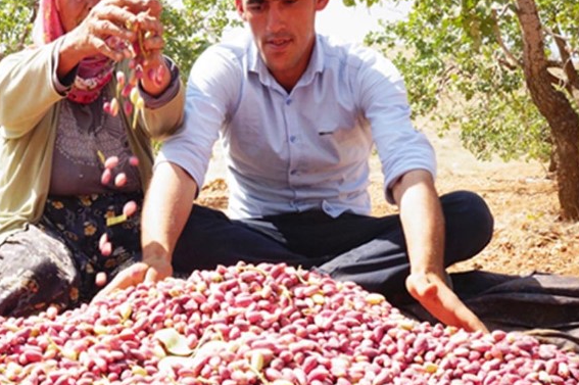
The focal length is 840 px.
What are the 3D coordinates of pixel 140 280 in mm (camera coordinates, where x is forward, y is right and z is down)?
(2622, -471, 278)

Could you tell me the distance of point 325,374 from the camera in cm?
196

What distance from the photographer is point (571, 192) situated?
6.38m

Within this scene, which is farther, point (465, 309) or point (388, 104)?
point (388, 104)

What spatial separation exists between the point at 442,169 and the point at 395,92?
61.7 ft

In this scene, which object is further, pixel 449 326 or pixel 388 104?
pixel 388 104

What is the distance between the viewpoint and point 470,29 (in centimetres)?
571

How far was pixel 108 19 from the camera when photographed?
102 inches

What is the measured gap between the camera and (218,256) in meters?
3.15

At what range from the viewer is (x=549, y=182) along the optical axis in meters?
13.0

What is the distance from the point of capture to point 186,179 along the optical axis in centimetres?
292

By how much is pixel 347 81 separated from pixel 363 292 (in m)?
0.98

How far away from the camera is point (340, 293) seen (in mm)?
2561

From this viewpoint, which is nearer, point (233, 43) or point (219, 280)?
point (219, 280)

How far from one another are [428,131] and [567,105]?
29.5 metres

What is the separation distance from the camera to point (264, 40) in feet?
10.1

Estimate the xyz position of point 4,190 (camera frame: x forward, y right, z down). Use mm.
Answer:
(3157, -1092, -8)

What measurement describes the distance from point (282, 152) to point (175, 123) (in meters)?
0.47

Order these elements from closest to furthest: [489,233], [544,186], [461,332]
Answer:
[461,332] → [489,233] → [544,186]

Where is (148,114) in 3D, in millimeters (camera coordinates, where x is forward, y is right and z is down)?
(2995, -508, -280)

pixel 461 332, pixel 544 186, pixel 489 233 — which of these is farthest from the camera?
pixel 544 186

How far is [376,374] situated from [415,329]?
0.41 m

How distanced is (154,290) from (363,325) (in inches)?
23.9
